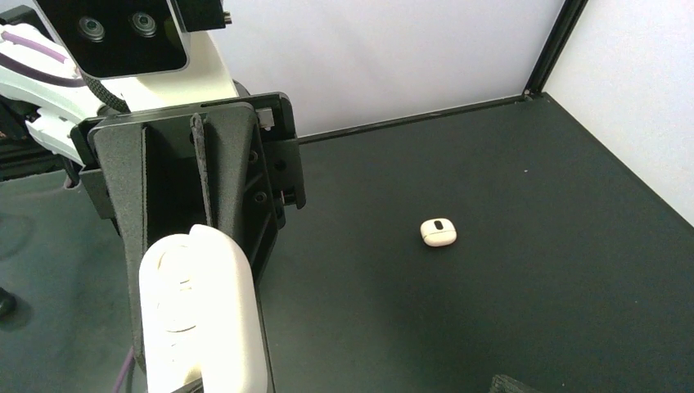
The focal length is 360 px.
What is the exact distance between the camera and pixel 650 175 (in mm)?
652

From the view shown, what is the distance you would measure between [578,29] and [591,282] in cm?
53.1

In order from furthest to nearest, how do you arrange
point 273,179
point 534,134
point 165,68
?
point 534,134
point 273,179
point 165,68

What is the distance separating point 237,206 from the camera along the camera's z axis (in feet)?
0.419

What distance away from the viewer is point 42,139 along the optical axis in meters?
0.400

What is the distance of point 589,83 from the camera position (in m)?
0.729

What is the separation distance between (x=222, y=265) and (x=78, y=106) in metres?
0.351

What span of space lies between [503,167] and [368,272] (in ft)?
1.124

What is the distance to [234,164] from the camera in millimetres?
134

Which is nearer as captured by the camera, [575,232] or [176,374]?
[176,374]

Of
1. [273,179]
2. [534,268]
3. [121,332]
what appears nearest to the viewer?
[273,179]

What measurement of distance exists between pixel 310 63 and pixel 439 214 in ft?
1.192

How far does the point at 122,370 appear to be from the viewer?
1.443 ft

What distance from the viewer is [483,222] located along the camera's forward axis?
590 mm

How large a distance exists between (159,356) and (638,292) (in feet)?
2.111

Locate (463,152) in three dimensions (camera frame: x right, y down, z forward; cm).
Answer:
(23.6, -8.8, 69.4)

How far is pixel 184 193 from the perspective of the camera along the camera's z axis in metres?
0.149

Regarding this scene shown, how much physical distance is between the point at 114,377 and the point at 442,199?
54.2 centimetres

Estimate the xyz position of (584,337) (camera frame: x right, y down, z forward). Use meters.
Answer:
(0.326, 0.189, 0.472)

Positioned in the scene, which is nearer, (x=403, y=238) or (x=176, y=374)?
(x=176, y=374)

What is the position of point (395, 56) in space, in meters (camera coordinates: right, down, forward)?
(0.105, -0.282, 0.704)

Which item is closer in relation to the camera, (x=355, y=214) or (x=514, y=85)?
(x=355, y=214)

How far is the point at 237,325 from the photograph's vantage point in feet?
0.313
